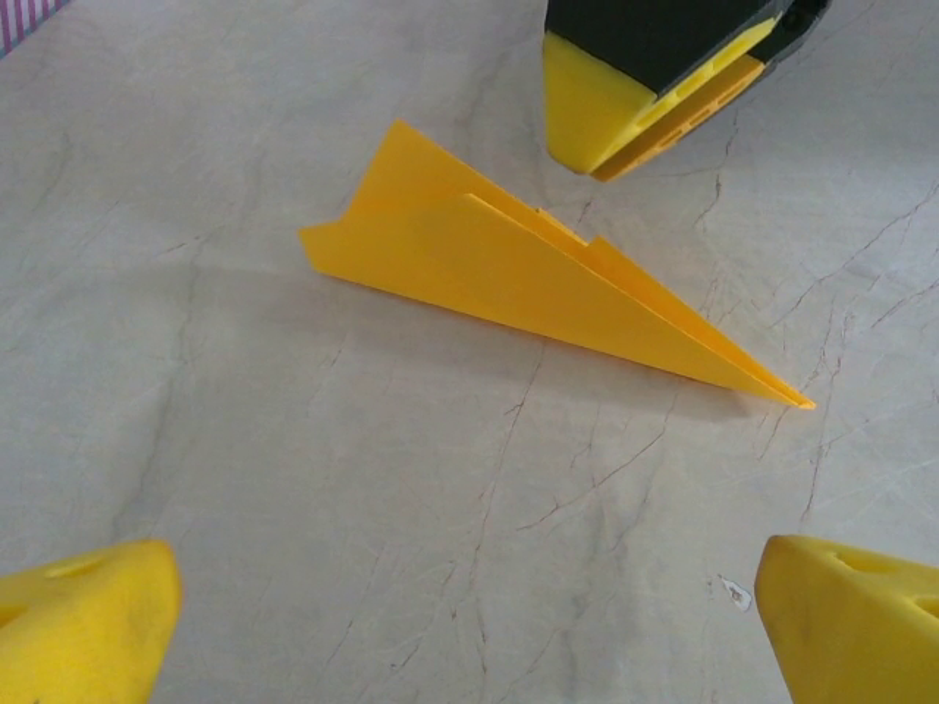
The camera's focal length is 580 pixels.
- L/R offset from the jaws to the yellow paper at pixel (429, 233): 0.5 inches left
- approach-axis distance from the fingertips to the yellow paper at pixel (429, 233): 5.7 inches
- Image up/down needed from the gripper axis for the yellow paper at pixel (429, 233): up
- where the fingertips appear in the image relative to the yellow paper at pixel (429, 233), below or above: below
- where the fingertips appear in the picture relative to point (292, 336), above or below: below
